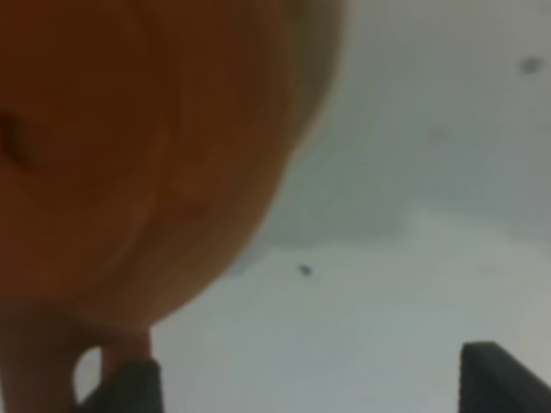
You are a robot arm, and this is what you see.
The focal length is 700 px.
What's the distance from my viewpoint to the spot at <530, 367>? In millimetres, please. 185 mm
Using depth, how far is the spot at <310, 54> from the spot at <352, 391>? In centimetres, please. 9.2 cm
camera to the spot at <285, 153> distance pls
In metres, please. 0.157 m
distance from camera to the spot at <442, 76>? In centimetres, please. 15.3 cm
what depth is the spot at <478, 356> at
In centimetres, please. 10.7 cm
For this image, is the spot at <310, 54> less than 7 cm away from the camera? no
